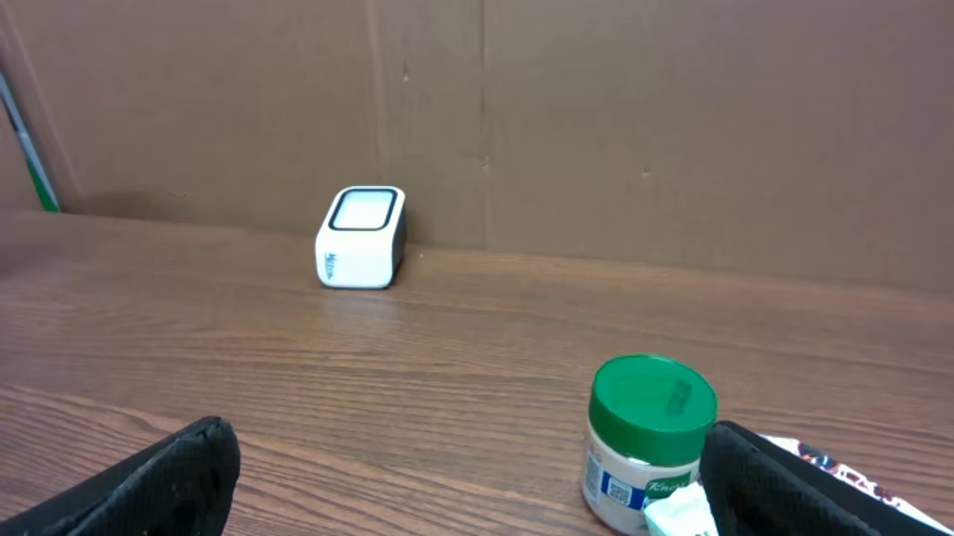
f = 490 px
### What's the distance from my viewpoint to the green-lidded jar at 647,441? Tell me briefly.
9.5 inches from the camera.

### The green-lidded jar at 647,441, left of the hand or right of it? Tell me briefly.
Hmm, right.

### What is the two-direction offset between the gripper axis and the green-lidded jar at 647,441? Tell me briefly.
Go 3.4 inches right and 4.3 inches down.

